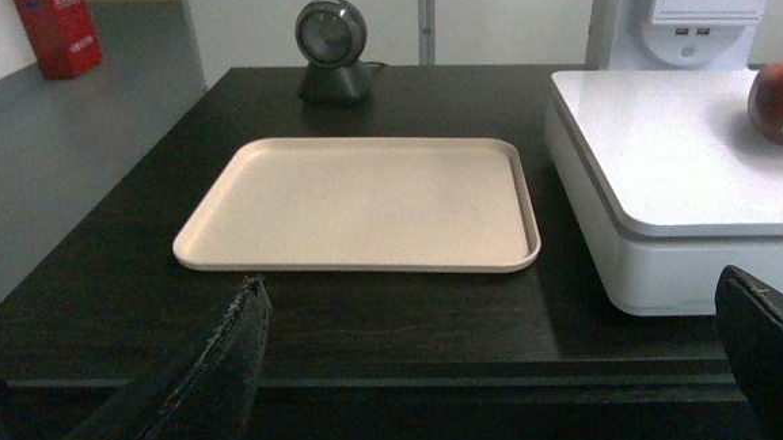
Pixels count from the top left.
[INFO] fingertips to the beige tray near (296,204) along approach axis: 35.8 centimeters
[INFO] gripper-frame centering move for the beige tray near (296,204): left: 14.6 centimeters and down: 21.5 centimeters
